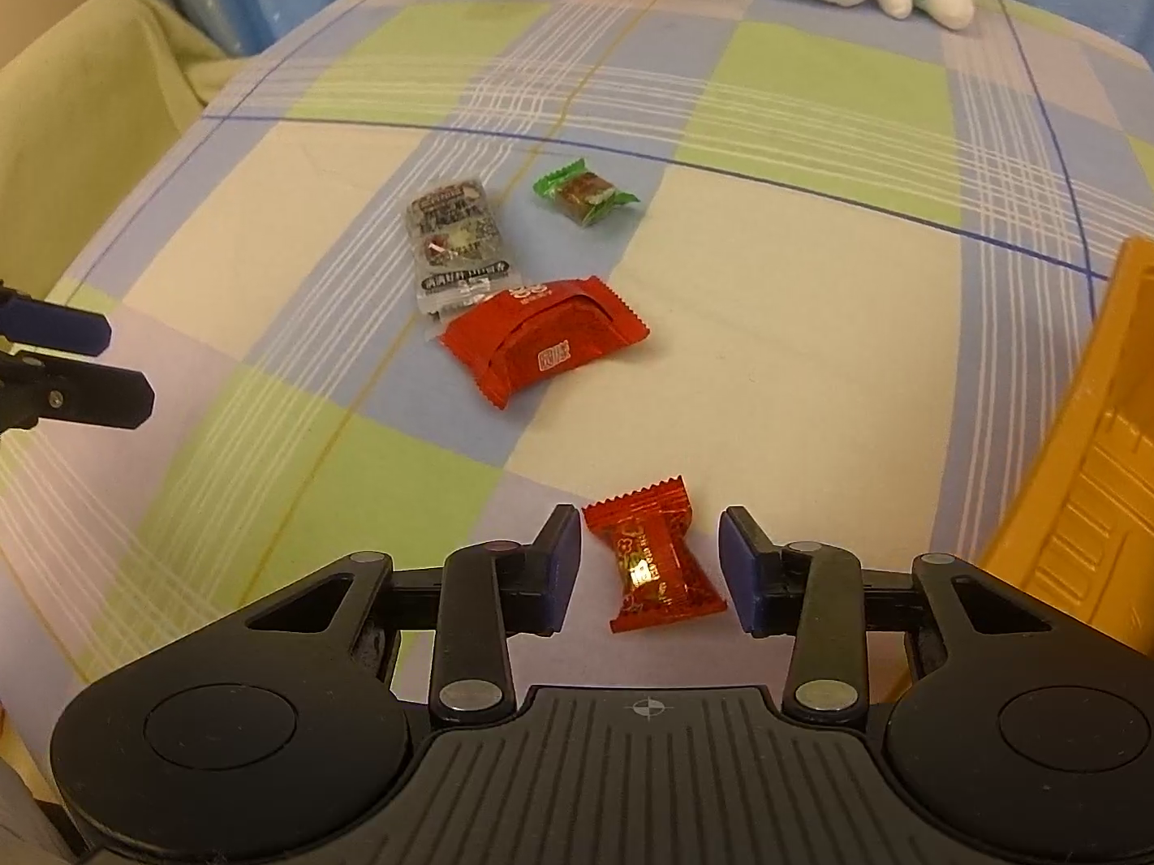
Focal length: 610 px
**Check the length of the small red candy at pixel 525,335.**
Approx. 63 millimeters

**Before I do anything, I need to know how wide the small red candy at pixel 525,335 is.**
Approx. 35 millimeters

